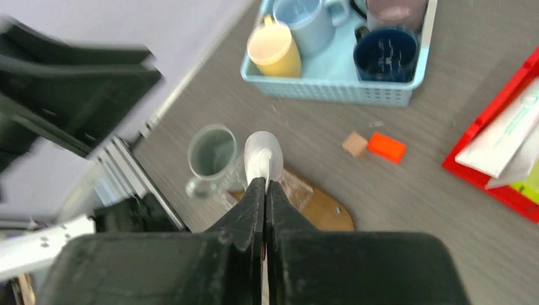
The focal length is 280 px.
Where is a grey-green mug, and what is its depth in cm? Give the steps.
Pixel: (212, 152)
Endpoints: (205, 126), (214, 192)
Apparent size = √((214 − 205)² + (192 − 126)²) = 67 px
Physical size ≈ 11.8 cm
Depth = focal length × physical size / apparent size = 280 × 11.8 / 67 = 49.3 cm
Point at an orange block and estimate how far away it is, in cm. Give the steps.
Pixel: (384, 146)
Endpoints: (370, 140), (403, 154)
Apparent size = √((403 − 370)² + (154 − 140)²) = 36 px
Physical size ≈ 5.3 cm
Depth = focal length × physical size / apparent size = 280 × 5.3 / 36 = 41.2 cm
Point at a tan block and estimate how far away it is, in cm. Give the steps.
Pixel: (354, 144)
Endpoints: (347, 138), (364, 152)
Apparent size = √((364 − 347)² + (152 − 138)²) = 22 px
Physical size ≈ 3.4 cm
Depth = focal length × physical size / apparent size = 280 × 3.4 / 22 = 43.3 cm
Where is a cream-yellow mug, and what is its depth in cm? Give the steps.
Pixel: (272, 47)
Endpoints: (251, 60), (294, 41)
Apparent size = √((294 − 251)² + (60 − 41)²) = 47 px
Physical size ≈ 7.9 cm
Depth = focal length × physical size / apparent size = 280 × 7.9 / 47 = 47.1 cm
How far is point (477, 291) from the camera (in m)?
0.350
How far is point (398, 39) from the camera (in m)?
0.410
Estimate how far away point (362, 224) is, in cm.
42.6
